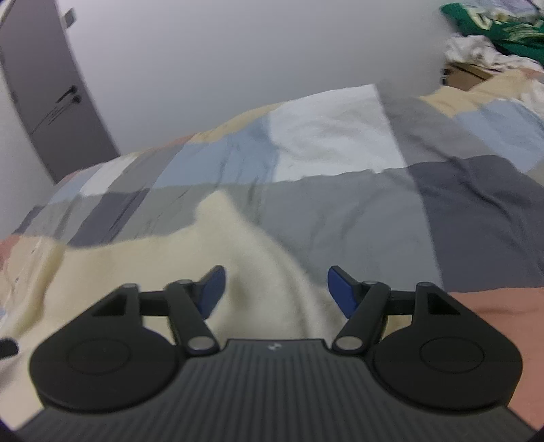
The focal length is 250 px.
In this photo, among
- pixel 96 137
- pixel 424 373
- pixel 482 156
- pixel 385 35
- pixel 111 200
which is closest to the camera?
pixel 424 373

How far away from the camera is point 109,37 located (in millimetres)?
777

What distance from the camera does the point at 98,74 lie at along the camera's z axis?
2.969 feet

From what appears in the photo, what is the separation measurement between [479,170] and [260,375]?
0.31 m

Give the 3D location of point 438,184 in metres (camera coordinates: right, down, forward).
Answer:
(0.186, -0.029, 0.243)

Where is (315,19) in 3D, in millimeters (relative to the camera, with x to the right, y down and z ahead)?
(144, -679, 708)

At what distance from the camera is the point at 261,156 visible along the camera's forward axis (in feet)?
1.36

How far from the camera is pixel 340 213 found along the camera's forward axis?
267 millimetres

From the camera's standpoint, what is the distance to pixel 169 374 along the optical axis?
43mm

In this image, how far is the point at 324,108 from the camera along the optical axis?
0.36m

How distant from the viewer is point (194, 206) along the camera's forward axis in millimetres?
358

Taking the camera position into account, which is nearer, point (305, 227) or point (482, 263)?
point (482, 263)

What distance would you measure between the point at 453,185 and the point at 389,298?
0.750 ft

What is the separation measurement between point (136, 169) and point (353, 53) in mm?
824

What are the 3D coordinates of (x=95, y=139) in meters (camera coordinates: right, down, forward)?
(-1.052, -0.408, 1.161)

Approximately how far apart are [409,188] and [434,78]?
0.86 m

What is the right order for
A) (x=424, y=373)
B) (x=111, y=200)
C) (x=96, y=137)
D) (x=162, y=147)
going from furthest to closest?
(x=96, y=137) > (x=162, y=147) > (x=111, y=200) > (x=424, y=373)

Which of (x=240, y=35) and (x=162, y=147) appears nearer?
(x=162, y=147)

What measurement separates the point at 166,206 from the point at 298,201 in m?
0.22

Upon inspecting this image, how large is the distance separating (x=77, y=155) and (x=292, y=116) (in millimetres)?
1579

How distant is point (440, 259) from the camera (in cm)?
18.8

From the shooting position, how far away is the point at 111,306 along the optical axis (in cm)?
7.1

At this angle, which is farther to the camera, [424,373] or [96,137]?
[96,137]
